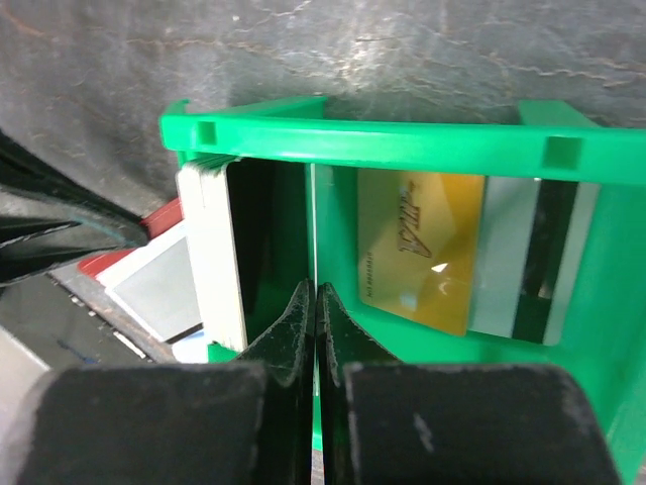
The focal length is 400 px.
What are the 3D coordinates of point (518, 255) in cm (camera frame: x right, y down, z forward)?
(8.1, 0.5, 16.1)

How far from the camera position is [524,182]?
0.492 feet

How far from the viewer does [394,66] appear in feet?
0.52

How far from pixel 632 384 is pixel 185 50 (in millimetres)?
226

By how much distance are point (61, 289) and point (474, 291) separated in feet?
1.05

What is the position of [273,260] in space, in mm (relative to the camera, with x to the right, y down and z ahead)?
(-21, 7, 171)

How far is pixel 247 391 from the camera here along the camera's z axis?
33 mm

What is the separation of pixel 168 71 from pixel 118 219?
8.2 cm

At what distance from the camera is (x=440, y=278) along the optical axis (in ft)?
0.56

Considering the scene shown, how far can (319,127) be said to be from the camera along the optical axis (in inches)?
3.91

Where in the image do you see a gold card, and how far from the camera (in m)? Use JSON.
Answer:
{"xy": [418, 248], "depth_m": 0.171}

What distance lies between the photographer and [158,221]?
22.2 cm

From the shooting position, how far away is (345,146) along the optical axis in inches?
3.86

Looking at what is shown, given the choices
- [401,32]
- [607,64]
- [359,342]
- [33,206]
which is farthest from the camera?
[33,206]

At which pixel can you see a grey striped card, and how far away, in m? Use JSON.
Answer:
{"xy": [530, 259], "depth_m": 0.160}

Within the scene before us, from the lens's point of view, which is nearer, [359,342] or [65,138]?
[359,342]

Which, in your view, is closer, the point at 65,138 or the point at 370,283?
the point at 370,283

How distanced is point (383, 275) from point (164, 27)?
16.1 cm

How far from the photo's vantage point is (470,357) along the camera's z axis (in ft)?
0.58
